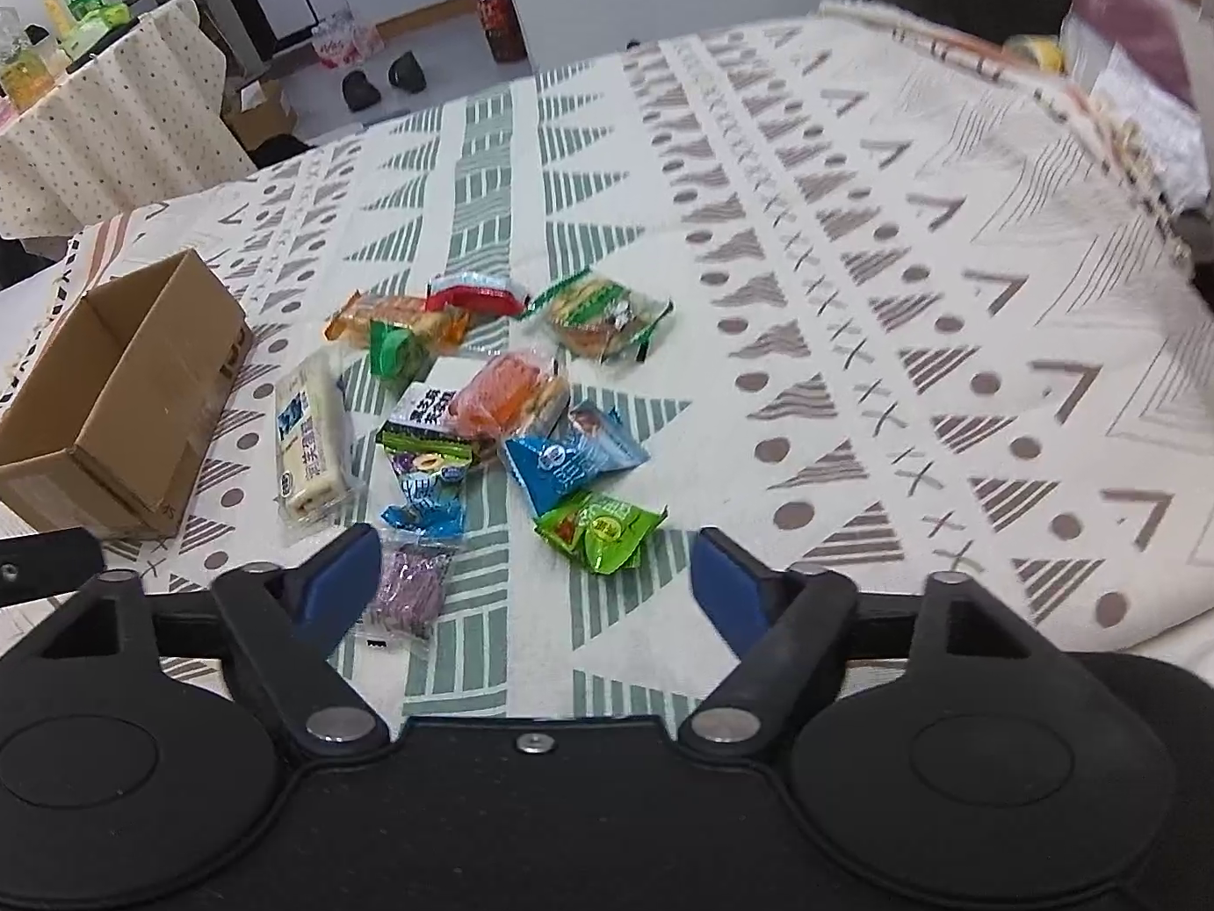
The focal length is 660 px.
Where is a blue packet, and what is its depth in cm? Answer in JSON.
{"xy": [548, 466], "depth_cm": 31.0}
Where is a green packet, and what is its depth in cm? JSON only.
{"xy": [596, 530], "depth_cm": 27.8}
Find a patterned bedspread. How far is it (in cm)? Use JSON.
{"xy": [938, 343], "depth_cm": 30.8}
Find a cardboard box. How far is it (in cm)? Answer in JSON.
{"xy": [104, 435], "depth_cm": 33.4}
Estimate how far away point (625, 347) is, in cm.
37.3
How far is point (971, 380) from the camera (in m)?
0.285
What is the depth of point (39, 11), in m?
1.224
